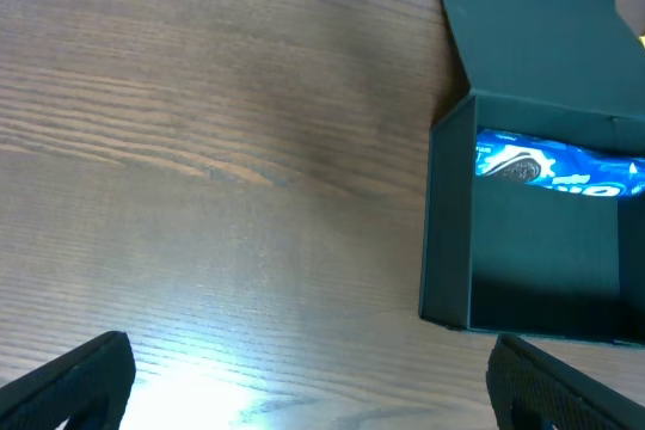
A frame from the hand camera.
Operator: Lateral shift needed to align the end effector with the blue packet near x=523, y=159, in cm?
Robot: Estimate: 18.5cm to the right.
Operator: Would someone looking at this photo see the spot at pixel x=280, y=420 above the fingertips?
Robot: No.
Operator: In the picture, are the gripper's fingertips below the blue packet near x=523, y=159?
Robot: Yes.
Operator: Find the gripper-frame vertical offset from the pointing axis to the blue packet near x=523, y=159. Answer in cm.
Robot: It's 2.9cm down in the gripper's frame.
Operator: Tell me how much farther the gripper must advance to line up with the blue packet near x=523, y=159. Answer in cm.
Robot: The blue packet near x=523, y=159 is 24.6cm ahead.
